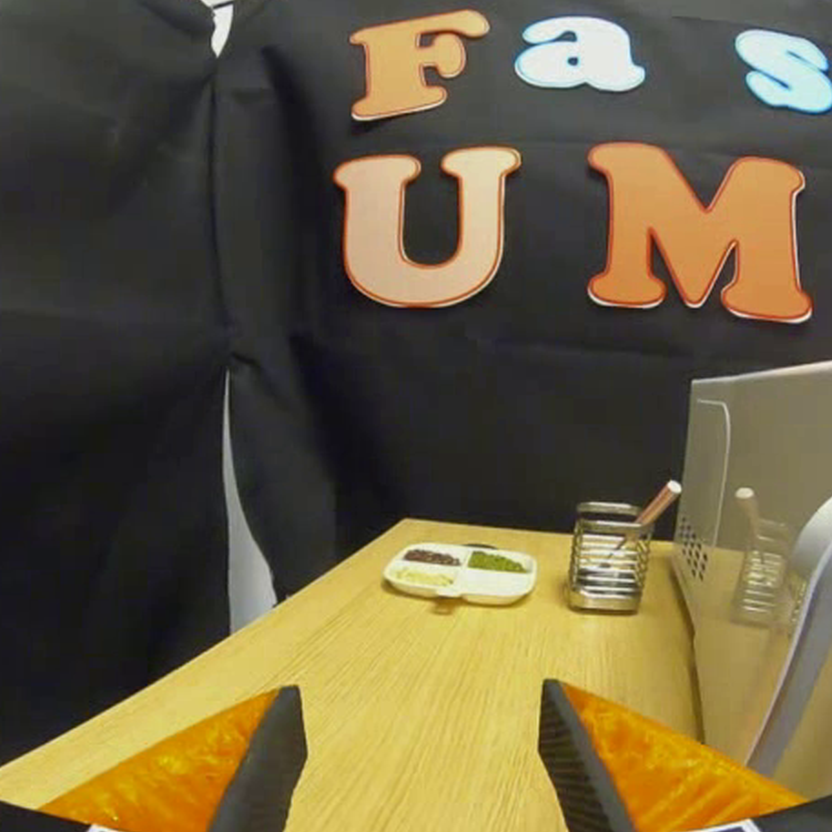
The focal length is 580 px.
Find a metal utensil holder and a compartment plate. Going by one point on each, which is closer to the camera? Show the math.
Metal utensil holder: at (610, 558), depth ≈ 57.3 cm
Compartment plate: at (461, 572), depth ≈ 64.9 cm
Compare the depths: 57.3 < 64.9
Closer to the camera: metal utensil holder
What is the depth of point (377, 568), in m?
0.697
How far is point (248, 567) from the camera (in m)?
1.128
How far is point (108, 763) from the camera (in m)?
0.249
